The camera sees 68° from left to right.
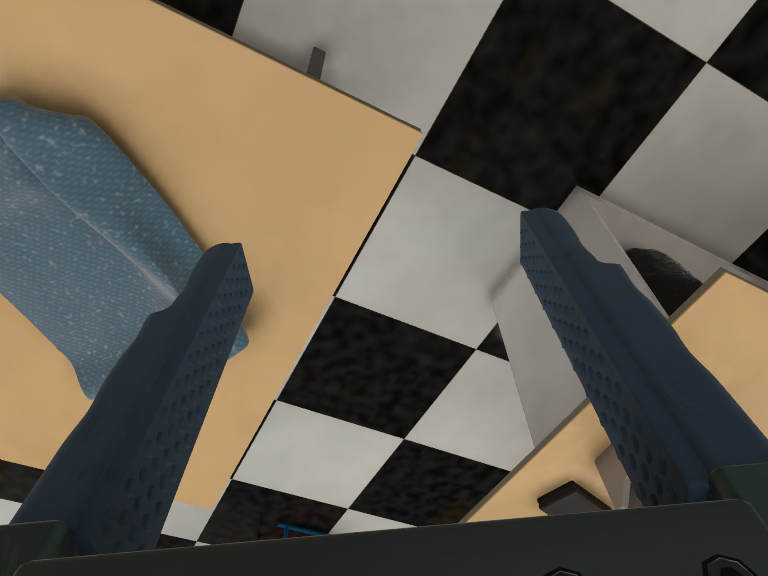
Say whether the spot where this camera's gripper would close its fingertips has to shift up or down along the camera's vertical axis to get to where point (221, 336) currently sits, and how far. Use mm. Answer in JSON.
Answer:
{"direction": "down", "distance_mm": 23}

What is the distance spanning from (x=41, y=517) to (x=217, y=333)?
0.059 metres

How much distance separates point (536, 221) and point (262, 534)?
2.612m

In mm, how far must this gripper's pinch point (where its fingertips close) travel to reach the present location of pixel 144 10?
458

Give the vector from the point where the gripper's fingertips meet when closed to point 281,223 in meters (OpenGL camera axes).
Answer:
(-0.115, 0.062, -0.464)

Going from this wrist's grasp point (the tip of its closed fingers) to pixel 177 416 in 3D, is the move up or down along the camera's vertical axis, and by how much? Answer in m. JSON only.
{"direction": "down", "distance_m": 0.036}

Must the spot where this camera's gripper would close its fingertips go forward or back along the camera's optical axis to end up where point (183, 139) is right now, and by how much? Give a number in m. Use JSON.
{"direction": "forward", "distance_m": 0.403}

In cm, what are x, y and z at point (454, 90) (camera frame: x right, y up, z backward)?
(16.7, 46.7, -133.4)

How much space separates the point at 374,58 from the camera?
50.61 inches

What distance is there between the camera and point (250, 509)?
2341 mm

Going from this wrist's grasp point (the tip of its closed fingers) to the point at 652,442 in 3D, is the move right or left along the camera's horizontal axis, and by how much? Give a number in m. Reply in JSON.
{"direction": "right", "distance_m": 0.041}

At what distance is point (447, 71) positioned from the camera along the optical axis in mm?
1307

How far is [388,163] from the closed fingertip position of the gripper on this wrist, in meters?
0.442

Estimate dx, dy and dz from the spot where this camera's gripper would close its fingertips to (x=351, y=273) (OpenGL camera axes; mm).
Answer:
(-94, 31, -1473)

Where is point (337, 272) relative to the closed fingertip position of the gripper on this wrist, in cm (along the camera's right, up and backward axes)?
(-5.5, 0.8, -50.7)

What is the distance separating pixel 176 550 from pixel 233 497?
2.442 metres

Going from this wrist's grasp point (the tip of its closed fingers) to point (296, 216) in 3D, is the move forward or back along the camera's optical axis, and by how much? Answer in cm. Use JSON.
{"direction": "forward", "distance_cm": 46.0}

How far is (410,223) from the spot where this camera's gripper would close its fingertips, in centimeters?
139.1

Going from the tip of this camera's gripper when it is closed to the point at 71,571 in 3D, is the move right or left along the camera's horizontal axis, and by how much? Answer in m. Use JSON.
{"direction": "left", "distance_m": 0.034}

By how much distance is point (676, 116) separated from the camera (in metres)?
1.387
